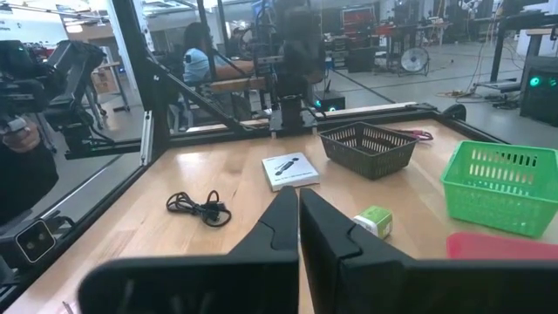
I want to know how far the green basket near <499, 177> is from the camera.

41.3 cm

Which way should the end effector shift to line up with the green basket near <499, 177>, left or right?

right

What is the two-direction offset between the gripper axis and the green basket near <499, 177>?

right by 31.4 cm, down by 11.8 cm

